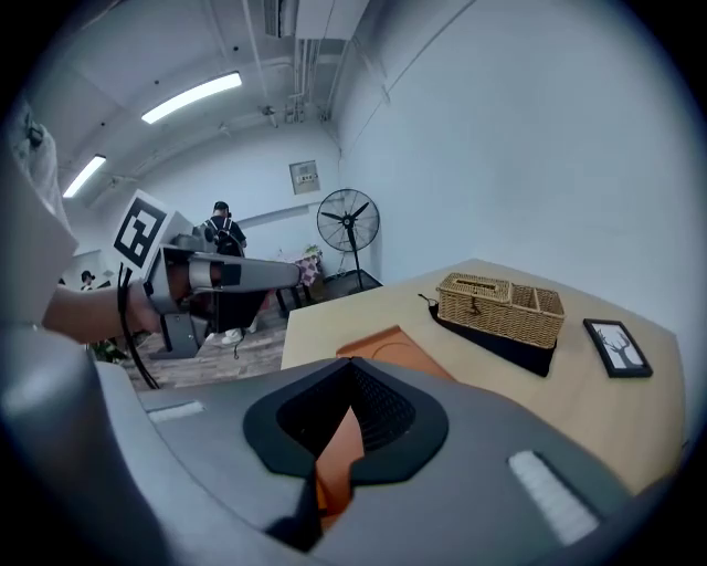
Query: Nearer to camera: point (255,178), or the box @ (398,348)?
Result: The box @ (398,348), by the look of it.
Query: Quick one: point (440,201) nearer the lens than point (306,300)?
Result: Yep
Query: What is the depth value of point (274,195) (centimetres)?
Result: Roughly 244cm.
Query: How far is the box @ (398,348) away from point (274,195) (centimetres)?
Result: 299cm
Query: How far does point (256,153) lie from the point of view of this shot (centimetres)?
Result: Maybe 213cm.
Query: What's farther from the viewpoint: point (217,286) or point (404,349)?
Result: Point (404,349) is further away.
Query: dist point (217,286) to point (404,349) (centimetres)?
Result: Best guess: 28cm.
